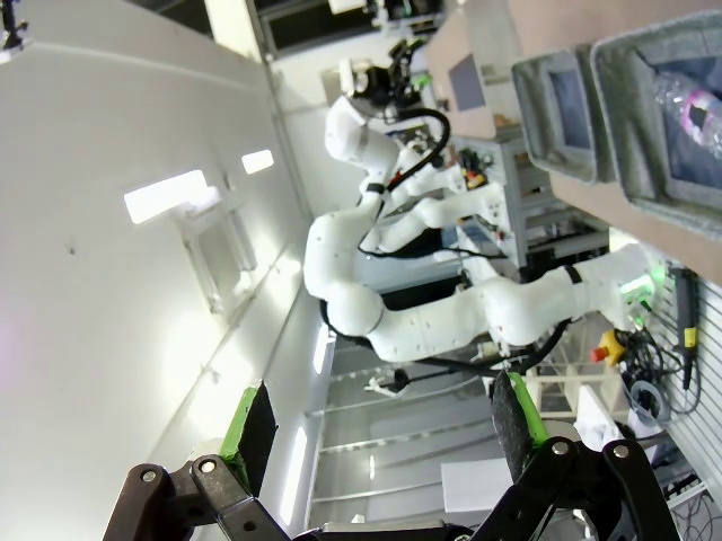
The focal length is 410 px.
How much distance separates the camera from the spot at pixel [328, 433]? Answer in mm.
~4129 millimeters.
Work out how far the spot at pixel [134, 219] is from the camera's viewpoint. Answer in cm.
~209.0 centimeters.
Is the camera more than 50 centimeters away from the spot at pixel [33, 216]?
Yes.
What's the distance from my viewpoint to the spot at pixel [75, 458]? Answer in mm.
~1247 millimeters.
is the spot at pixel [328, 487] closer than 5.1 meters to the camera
Yes.
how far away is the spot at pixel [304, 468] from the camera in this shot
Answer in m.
~3.460 meters.
